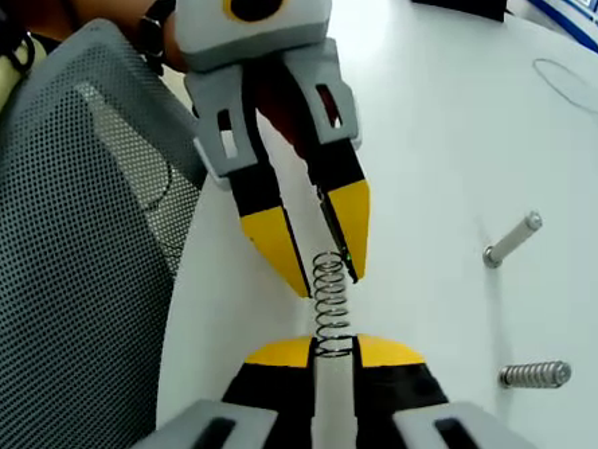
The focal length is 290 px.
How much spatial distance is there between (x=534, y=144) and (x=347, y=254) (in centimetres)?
25.8

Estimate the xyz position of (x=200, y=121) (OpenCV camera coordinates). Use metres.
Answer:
(-0.050, -0.050, 0.130)

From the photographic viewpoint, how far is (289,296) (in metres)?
0.176

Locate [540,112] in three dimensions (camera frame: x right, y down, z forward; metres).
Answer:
(0.302, -0.138, 0.238)

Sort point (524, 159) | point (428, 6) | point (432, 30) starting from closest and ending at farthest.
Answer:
point (524, 159) < point (432, 30) < point (428, 6)

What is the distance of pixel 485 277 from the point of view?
16.4cm

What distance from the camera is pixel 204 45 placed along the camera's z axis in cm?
10.5

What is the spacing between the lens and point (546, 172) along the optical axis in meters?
0.197

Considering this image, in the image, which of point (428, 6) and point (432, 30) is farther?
point (428, 6)

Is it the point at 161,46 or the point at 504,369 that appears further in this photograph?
the point at 161,46

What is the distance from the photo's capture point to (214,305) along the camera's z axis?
0.583 feet

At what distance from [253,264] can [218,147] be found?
87mm

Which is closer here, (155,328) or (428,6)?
(155,328)

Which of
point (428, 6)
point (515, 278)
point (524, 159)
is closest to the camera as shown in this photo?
point (515, 278)

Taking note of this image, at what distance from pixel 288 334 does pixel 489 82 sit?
36.5 cm

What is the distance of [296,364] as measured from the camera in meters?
0.083

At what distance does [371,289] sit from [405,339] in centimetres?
3.9

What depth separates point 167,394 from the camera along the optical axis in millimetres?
150

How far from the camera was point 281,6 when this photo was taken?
0.094 m

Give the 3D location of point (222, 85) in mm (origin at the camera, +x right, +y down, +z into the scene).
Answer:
(-41, -70, 130)

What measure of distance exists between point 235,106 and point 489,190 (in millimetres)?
204

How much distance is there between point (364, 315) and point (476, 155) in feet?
0.574

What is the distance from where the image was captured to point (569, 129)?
0.730 ft
